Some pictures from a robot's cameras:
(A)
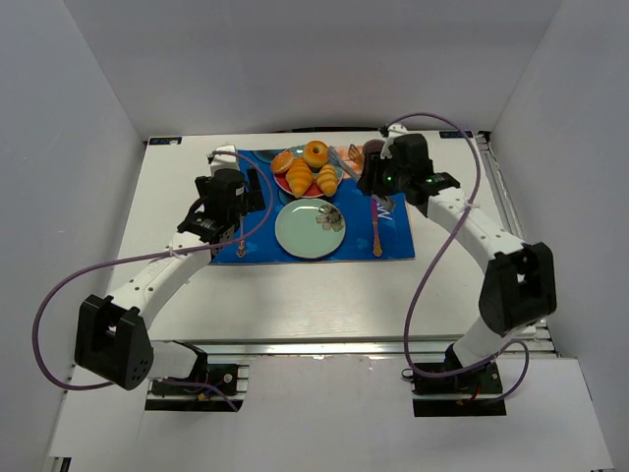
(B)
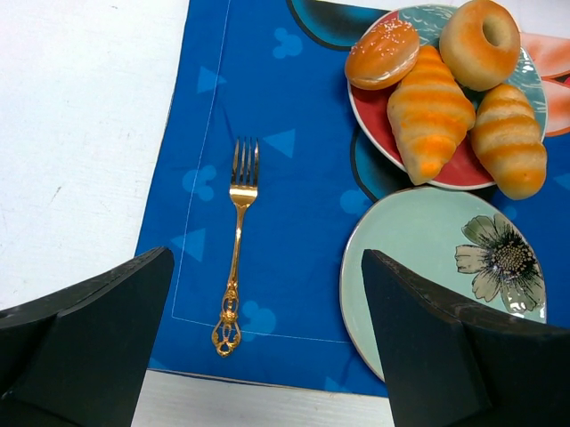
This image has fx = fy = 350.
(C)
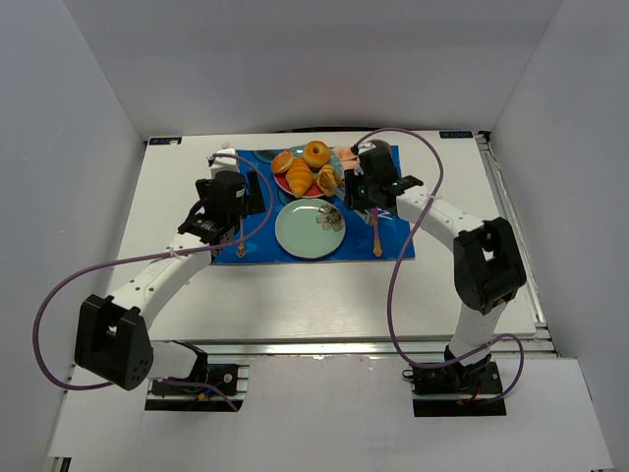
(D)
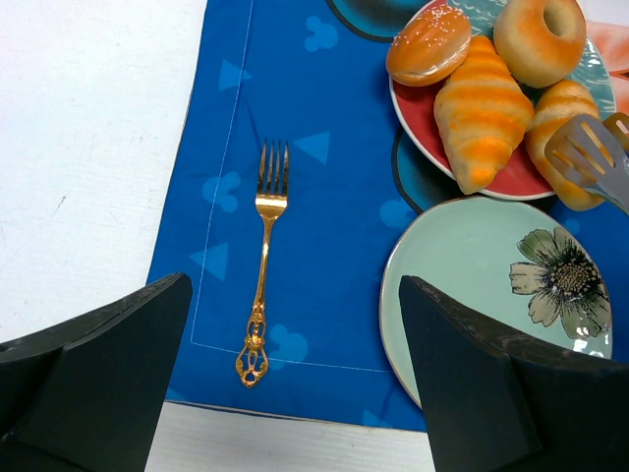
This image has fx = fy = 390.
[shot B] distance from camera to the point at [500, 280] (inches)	13.3
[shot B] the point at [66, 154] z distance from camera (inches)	13.6
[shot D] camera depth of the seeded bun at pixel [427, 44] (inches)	12.2
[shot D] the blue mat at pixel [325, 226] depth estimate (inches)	13.3
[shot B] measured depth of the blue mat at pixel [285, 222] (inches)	13.5
